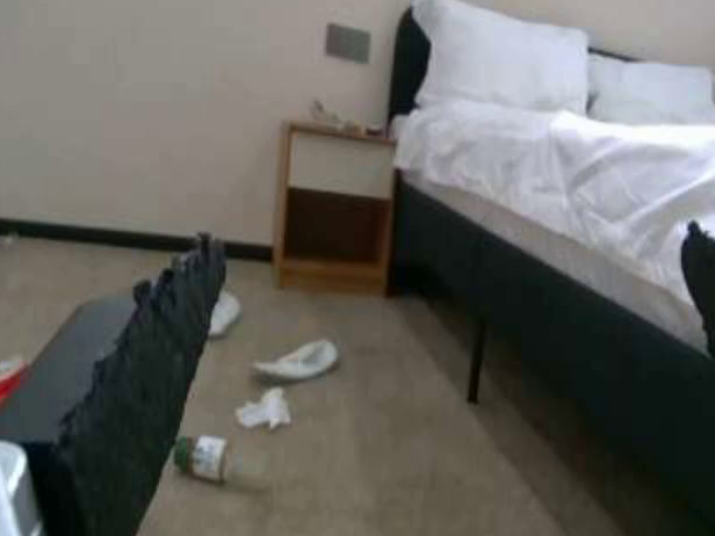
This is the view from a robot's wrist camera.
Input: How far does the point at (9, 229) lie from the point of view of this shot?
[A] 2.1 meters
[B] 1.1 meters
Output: [A] 2.1 meters
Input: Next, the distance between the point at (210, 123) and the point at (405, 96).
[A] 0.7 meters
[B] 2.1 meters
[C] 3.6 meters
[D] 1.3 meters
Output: [A] 0.7 meters
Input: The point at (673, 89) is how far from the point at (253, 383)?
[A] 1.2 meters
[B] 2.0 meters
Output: [B] 2.0 meters
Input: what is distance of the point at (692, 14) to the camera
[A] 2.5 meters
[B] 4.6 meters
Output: [A] 2.5 meters
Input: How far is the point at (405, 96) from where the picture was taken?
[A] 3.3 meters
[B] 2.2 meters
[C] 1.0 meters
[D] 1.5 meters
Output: [B] 2.2 meters
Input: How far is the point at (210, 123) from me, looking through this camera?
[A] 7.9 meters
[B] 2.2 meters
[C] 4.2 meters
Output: [B] 2.2 meters
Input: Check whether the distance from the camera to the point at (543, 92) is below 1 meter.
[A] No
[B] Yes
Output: [A] No
